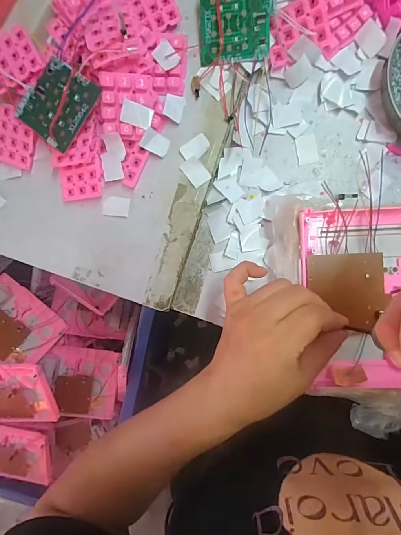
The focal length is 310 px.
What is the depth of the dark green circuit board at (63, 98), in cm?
31.3
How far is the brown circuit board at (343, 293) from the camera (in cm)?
28.8
